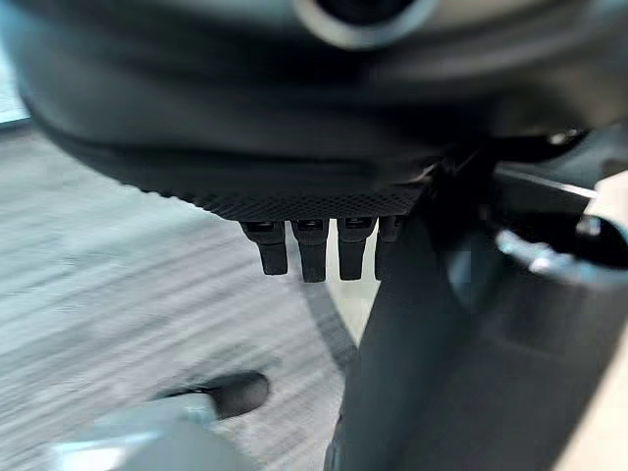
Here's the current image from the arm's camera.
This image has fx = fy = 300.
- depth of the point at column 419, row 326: 71 mm
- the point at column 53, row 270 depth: 529 mm
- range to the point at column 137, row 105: 51 mm
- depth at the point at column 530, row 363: 60 mm
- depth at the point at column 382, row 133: 57 mm
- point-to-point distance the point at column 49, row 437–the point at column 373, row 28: 715 mm
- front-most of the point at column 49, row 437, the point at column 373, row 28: the point at column 373, row 28
